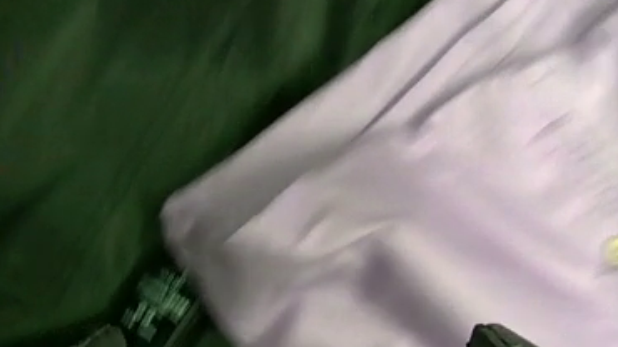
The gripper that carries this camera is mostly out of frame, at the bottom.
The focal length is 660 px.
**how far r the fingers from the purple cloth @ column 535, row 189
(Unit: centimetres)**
About 16.0 cm

